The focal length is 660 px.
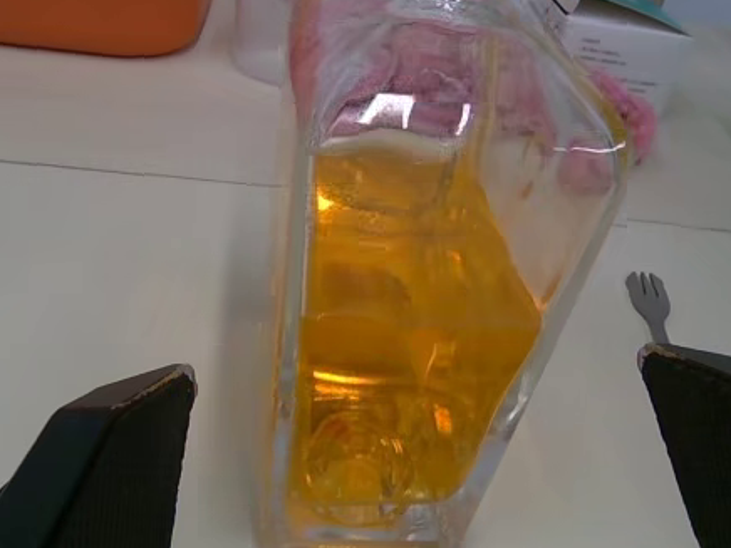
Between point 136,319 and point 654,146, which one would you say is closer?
point 136,319

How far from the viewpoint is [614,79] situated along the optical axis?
411 millimetres

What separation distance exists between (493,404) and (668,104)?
41.1 centimetres

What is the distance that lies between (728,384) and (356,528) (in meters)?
0.100

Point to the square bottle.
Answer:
[416,274]

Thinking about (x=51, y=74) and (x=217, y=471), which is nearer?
(x=217, y=471)

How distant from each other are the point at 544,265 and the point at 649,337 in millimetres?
147

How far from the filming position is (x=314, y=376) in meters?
0.127

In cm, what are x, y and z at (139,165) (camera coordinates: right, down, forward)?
(-9.8, -4.7, 28.8)

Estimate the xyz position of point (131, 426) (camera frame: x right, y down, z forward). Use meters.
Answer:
(-0.027, 0.018, 0.075)

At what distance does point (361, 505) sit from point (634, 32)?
0.354 metres

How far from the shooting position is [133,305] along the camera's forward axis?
0.699ft

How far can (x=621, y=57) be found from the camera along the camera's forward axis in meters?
0.404

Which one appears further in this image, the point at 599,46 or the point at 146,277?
the point at 599,46

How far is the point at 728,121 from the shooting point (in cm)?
46.1

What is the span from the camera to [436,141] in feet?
0.367

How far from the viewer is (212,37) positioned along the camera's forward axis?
430 millimetres

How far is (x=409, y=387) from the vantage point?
5.10 inches
